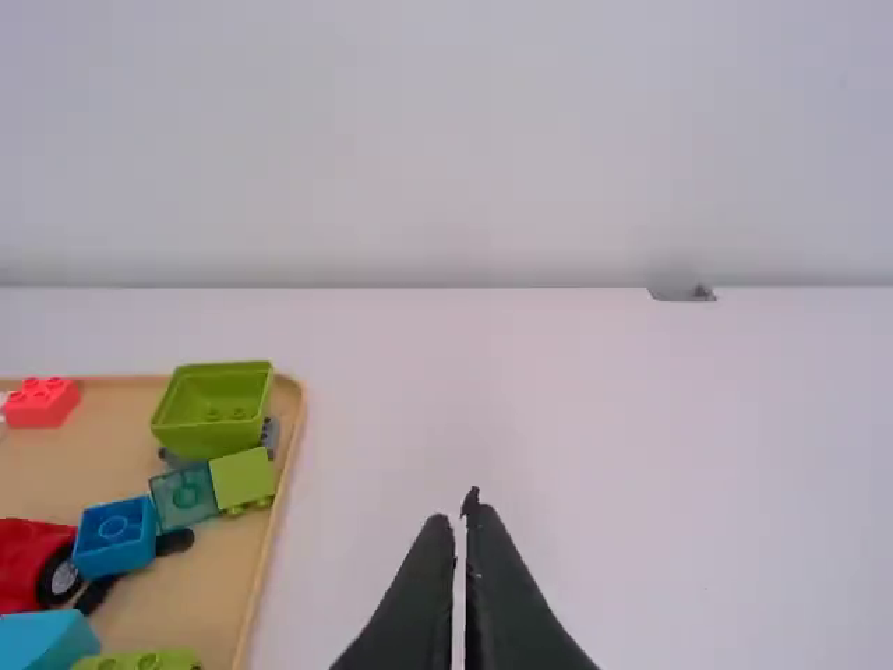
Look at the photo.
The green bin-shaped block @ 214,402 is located 32 centimeters from the end effector's fingertips.
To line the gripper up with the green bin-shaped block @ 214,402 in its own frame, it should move 17 centimeters left and 13 centimeters down.
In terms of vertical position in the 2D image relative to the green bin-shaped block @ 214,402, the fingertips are further down.
